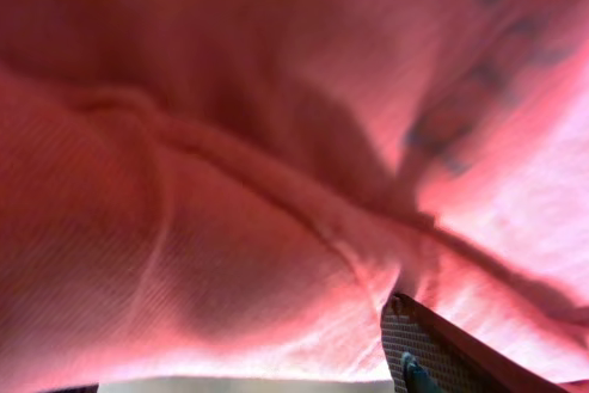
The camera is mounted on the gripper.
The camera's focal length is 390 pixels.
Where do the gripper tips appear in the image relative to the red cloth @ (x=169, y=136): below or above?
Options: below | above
below
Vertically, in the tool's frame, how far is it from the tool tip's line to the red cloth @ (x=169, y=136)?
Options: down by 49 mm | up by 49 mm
up by 49 mm
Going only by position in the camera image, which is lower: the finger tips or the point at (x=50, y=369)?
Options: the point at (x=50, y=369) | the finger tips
the point at (x=50, y=369)
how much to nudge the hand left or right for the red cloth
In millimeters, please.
Left by 13 mm.
